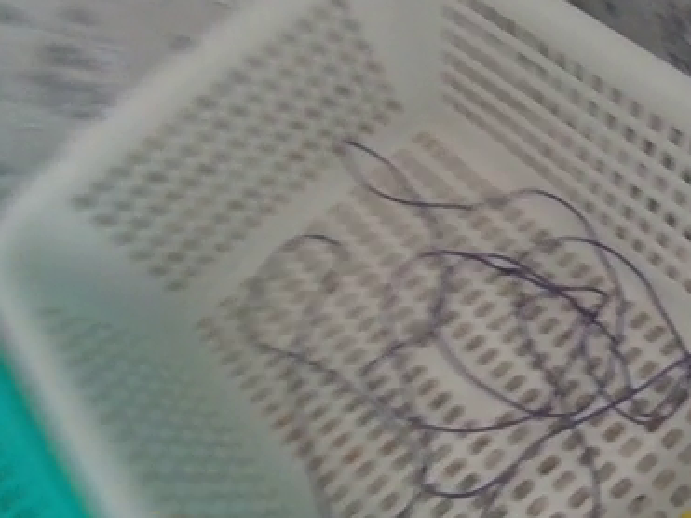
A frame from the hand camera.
How far away from the viewer does the surface at <170, 345> sit? It's about 15.1 in away.
Ranking the surface at <95, 433> and the surface at <0, 142> by distance from the camera, which comes out farther? It would be the surface at <0, 142>.
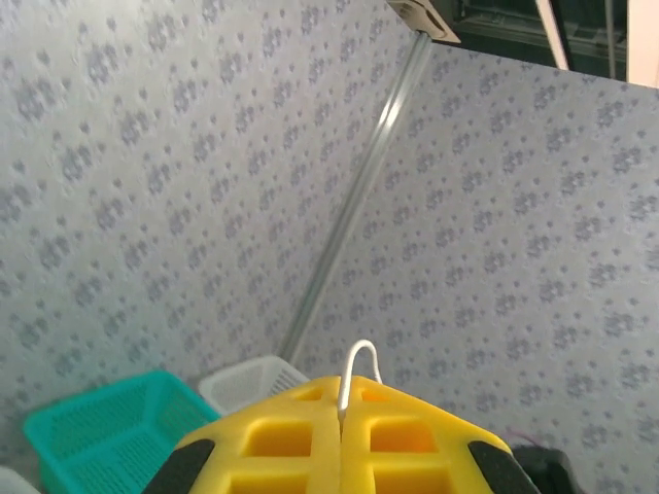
How far away from the viewer does the surface at <531, 341> sit? It's about 30.2 in away.
